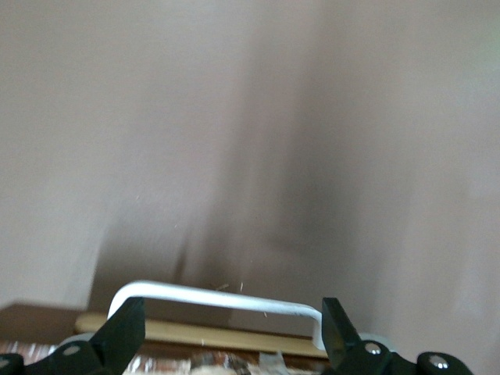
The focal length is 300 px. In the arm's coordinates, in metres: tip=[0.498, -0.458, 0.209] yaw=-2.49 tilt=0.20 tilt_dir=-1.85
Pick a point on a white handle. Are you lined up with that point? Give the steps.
White handle: pixel (148, 289)
Spot straight below the gripper: (216, 246)
Offset right in the image ~ -0.073 m
Offset up in the image ~ -0.033 m
Image right, in the arm's axes = (cos(yaw), sin(yaw)) = (cos(-2.49), sin(-2.49)) = (-0.795, -0.606)
Image up, in the arm's axes = (-sin(yaw), cos(yaw)) = (0.606, -0.795)
Move = offset right * image right + offset up * image up = -0.073 * (-0.795, -0.606) + (-0.033) * (0.606, -0.795) = (0.038, 0.070) m
Goal = tip + move = (0.498, -0.458) + (0.038, 0.070) = (0.536, -0.388) m
Length of the move = sqrt(0.038**2 + 0.070**2) = 0.080 m
Lined up (within 0.02 m)? 0.080 >= 0.02, so no
